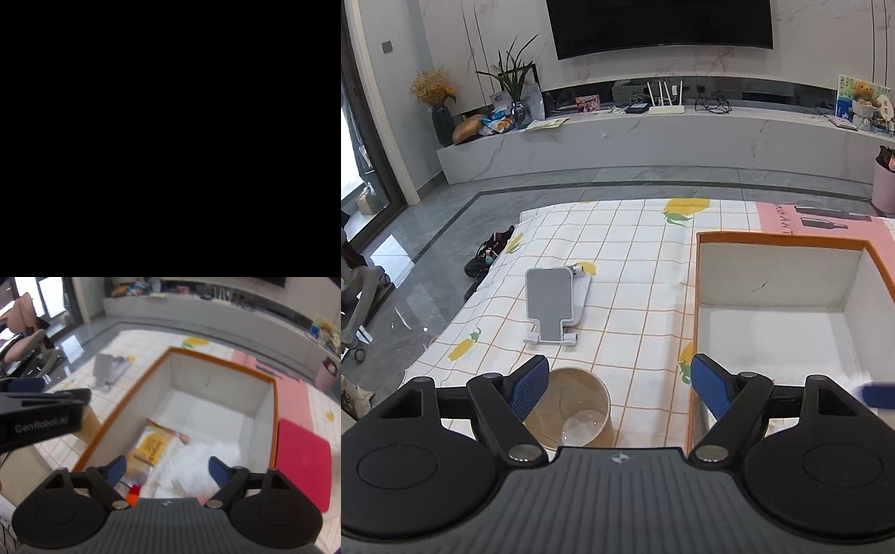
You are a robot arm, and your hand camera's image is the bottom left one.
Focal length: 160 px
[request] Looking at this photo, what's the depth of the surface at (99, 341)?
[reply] 53.0in
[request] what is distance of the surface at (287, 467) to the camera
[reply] 5.5in
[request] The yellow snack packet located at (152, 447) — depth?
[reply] 9.7in
